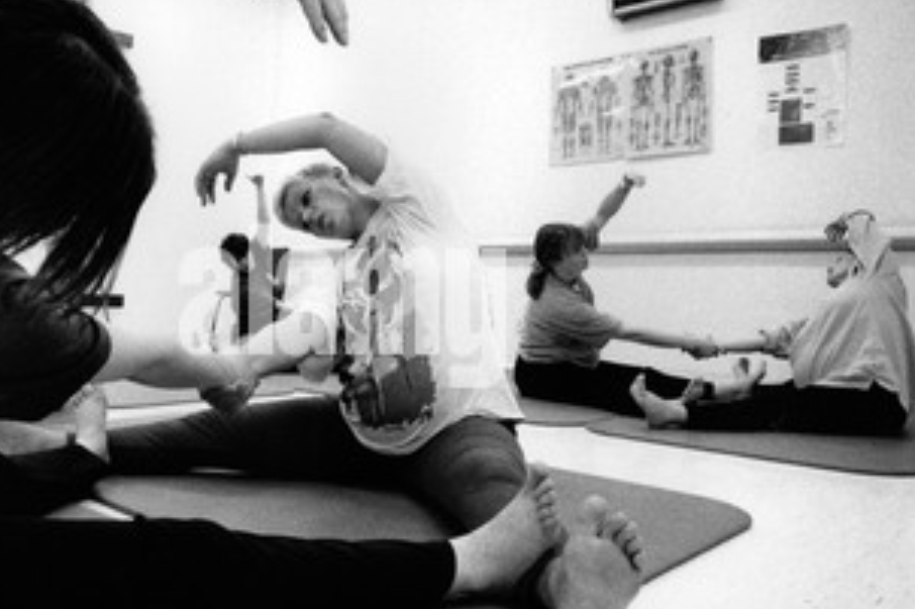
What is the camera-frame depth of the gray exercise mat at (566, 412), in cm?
285.7
